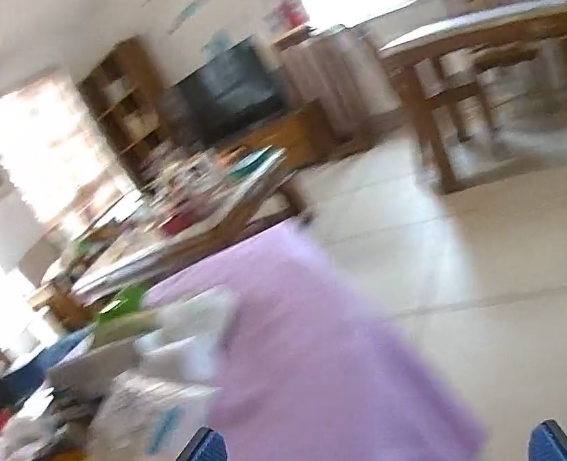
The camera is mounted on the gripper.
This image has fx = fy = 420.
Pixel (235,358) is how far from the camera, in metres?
around 0.305 m

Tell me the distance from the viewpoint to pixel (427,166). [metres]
around 2.296 m

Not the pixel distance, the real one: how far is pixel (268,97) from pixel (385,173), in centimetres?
around 145.9 cm

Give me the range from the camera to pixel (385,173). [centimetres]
around 251.7 cm

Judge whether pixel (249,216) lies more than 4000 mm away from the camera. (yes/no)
no

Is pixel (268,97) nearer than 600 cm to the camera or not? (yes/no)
yes

